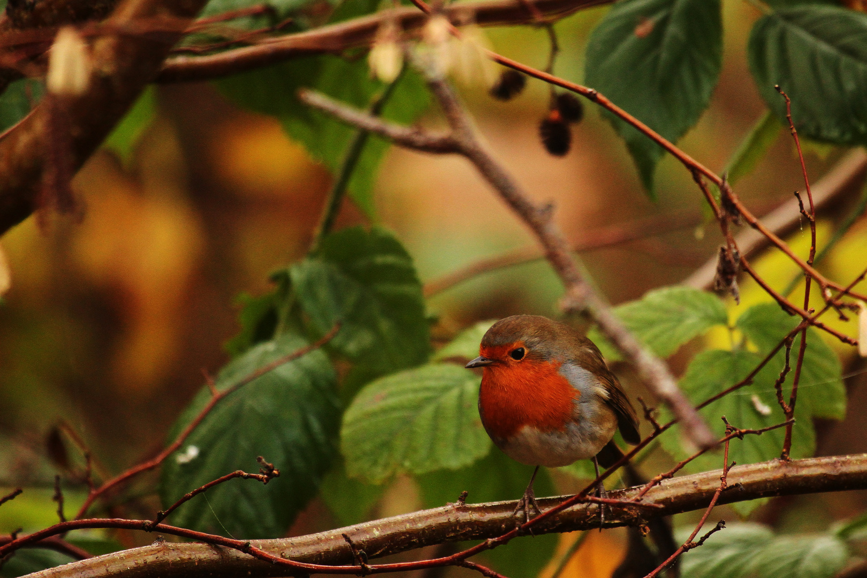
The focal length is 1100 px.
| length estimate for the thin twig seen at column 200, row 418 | 7.1 inches |
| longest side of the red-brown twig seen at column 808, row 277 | 7.0 inches |
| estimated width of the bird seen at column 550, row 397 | 2.9 inches |
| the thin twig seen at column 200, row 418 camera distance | 23.9 inches |
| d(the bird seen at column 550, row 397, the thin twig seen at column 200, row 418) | 7.6 inches |
